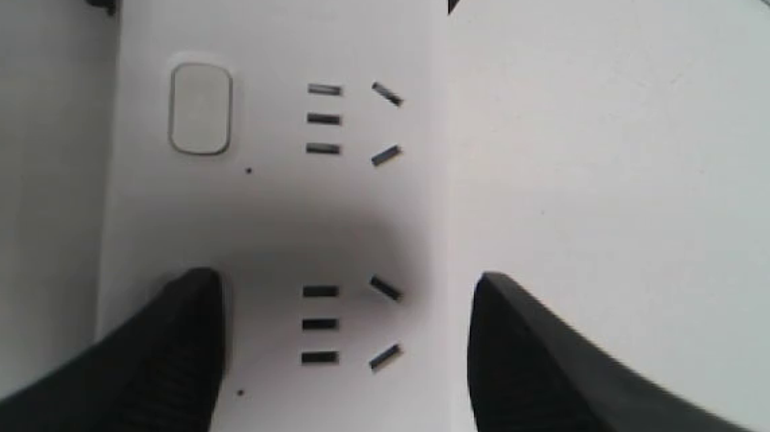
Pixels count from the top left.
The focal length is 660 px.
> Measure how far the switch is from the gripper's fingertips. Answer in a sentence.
From the end effector fingertips to the switch it is 5.8 centimeters.
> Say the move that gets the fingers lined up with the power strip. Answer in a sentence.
Centering the claw on the power strip means moving it 1.3 centimeters to the left and 3.1 centimeters up.
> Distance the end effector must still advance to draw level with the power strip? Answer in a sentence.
To be level with the power strip, the gripper must still advance 2.6 centimeters.
